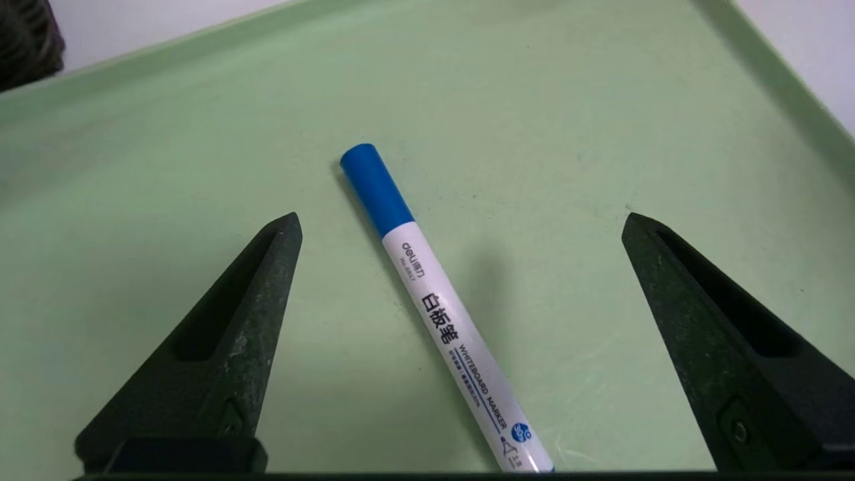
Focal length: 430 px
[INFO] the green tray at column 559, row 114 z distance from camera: 20.1 centimetres
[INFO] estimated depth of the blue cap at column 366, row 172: 16.9 centimetres
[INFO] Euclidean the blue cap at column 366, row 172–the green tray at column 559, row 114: 9.7 centimetres
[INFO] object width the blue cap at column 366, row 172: 1.5 centimetres
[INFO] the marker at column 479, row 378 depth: 14.7 centimetres
